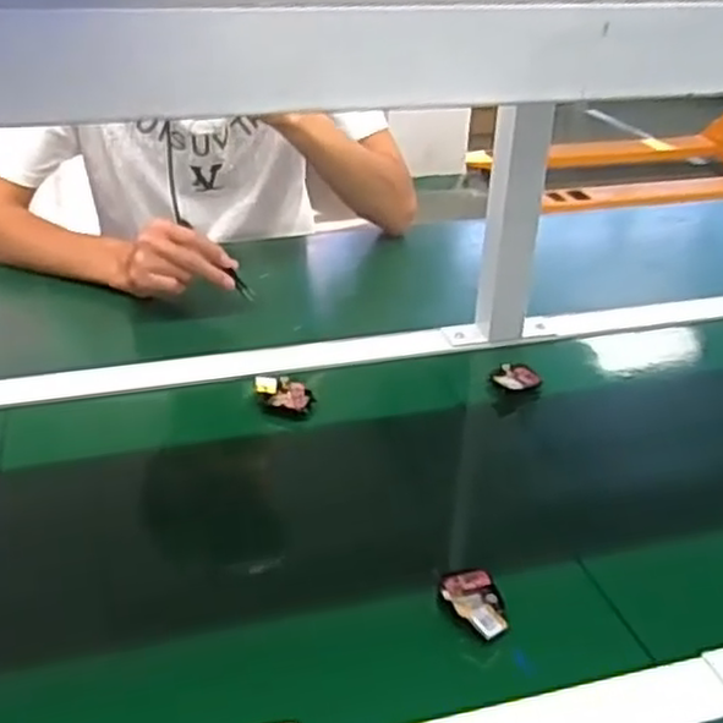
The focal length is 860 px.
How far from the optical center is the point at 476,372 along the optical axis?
0.943 m

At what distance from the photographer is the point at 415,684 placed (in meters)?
0.585

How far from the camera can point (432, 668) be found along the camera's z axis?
23.02 inches

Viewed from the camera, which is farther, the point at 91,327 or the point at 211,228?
the point at 211,228

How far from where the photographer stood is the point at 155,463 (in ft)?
3.642

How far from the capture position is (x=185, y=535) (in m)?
1.110

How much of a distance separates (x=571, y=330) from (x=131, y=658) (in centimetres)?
53.8

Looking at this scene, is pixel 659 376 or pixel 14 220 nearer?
pixel 14 220

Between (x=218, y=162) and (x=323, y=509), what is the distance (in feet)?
1.514

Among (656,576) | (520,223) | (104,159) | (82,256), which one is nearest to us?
(656,576)

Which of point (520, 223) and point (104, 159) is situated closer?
point (520, 223)

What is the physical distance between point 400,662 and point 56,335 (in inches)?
21.61

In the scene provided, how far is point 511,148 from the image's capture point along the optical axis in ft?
2.590

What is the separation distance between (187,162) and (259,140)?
0.315 feet

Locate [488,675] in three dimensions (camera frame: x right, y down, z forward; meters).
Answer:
(0.081, 0.199, 0.572)

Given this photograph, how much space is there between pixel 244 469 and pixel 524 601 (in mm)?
575

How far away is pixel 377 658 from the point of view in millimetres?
596

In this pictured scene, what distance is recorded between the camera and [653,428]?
113.2cm

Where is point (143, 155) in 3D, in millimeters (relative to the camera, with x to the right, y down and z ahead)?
(-274, -258, 1058)

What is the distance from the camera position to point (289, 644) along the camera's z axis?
0.605 m

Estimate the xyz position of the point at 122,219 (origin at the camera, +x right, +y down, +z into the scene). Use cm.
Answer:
(-31.4, -18.7, 111.3)

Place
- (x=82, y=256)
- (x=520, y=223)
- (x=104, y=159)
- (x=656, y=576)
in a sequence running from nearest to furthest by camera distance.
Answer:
(x=656, y=576)
(x=520, y=223)
(x=82, y=256)
(x=104, y=159)

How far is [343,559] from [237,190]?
49.4 cm
